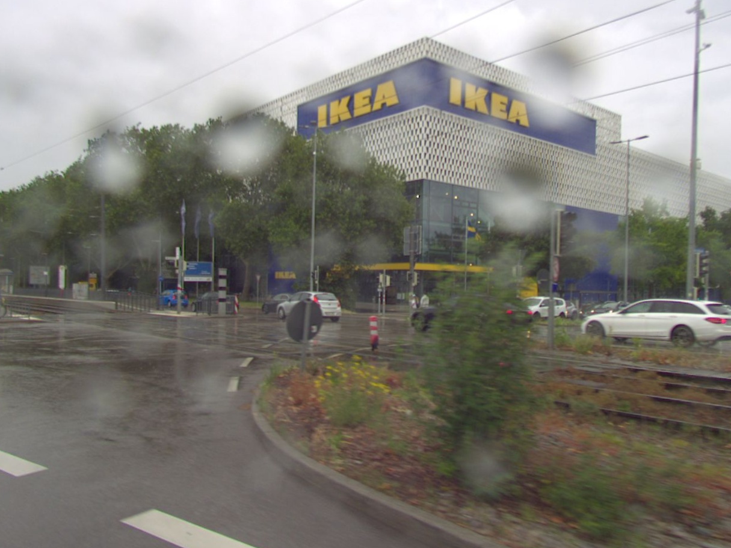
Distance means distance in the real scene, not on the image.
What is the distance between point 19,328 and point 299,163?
36445 millimetres

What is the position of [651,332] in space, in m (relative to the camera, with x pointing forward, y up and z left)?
(18.87, -1.77, -8.88)

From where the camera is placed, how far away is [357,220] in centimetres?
5445

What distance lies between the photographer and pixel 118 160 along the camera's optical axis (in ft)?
221

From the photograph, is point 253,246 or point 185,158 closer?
point 253,246

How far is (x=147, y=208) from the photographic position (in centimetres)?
6418

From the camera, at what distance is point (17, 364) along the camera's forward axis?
11.7 metres

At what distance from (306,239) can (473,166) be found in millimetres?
34854

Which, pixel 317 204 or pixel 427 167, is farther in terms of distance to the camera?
pixel 427 167

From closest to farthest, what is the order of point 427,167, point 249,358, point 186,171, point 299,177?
point 249,358, point 299,177, point 186,171, point 427,167

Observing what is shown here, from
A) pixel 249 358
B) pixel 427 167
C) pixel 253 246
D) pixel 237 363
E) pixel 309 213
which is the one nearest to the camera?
pixel 237 363

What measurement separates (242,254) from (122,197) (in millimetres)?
14413

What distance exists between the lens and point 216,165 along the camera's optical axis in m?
66.2

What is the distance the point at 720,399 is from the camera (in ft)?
28.5

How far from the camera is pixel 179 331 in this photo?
33307 mm

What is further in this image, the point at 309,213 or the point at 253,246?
the point at 253,246

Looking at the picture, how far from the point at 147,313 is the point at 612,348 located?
2929 centimetres

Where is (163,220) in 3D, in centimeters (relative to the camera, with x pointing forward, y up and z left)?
(7598, 662, 2570)

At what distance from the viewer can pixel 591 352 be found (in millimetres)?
14394

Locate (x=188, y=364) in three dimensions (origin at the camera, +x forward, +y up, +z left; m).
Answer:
(11.73, -1.73, 3.50)

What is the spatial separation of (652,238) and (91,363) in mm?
74390

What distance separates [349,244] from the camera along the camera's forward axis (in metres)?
52.7

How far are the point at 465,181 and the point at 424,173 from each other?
7811 millimetres
